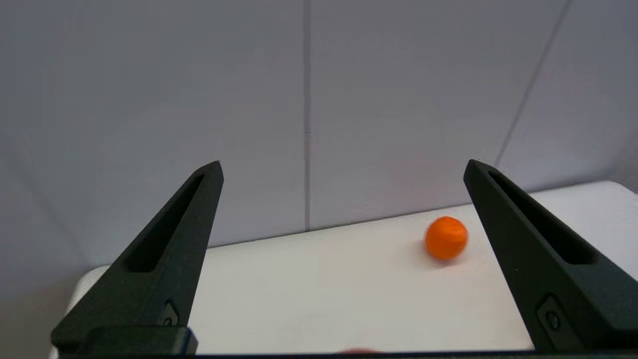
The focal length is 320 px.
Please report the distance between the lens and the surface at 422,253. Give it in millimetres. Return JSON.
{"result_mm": 620}
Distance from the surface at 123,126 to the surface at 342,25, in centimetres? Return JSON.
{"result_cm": 30.1}
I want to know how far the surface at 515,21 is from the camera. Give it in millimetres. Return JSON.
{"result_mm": 457}
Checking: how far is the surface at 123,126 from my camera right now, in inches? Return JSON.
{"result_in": 15.8}
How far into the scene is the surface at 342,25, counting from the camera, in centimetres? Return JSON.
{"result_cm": 39.4}
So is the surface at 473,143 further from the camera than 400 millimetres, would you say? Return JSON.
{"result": true}
